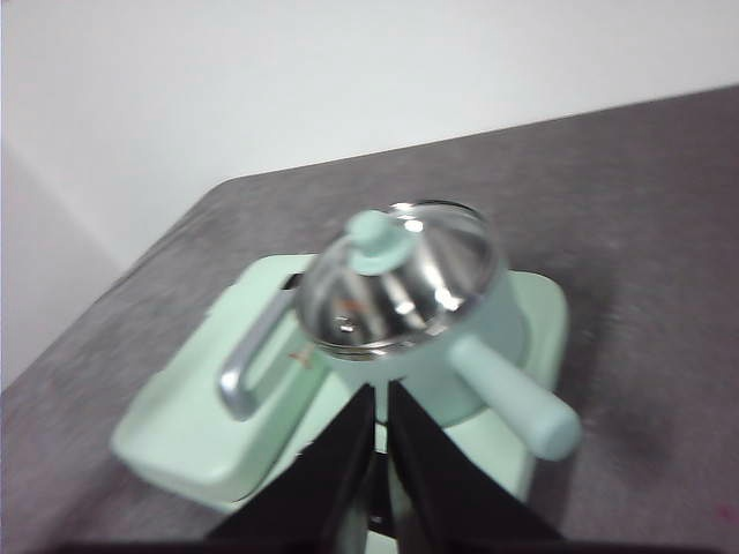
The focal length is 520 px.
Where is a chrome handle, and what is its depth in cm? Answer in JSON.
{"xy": [239, 401], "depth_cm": 39.5}
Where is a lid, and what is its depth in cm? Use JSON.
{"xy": [409, 268], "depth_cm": 35.3}
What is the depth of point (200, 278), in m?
0.81
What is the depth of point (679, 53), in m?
0.62
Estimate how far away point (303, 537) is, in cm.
6.7
